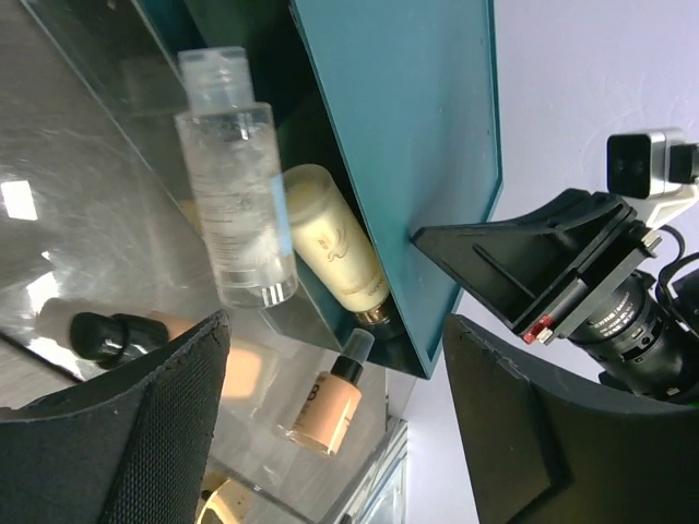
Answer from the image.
Q1. Tell me the distance between the camera and the spot at column 118, row 117. Answer in m.
A1. 0.250 m.

Q2. Please give distance of the spot at column 175, row 437 from the spot at column 107, row 228. Answer in m.
A2. Around 0.204 m, point to point.

Q3. Give me the range from the camera to the spot at column 107, row 228. Answer in m.
A3. Depth: 0.259 m.

Q4. What's the range from the camera to the spot at column 512, row 168, in m?
A4. Its depth is about 0.580 m.

Q5. Tell me the distance between the spot at column 118, row 117 and the spot at column 392, row 480. Answer in m.
A5. approx 0.748 m

Q6. How much more distant than the spot at column 512, row 107 is the spot at column 392, row 480, in m?
A6. About 0.222 m.

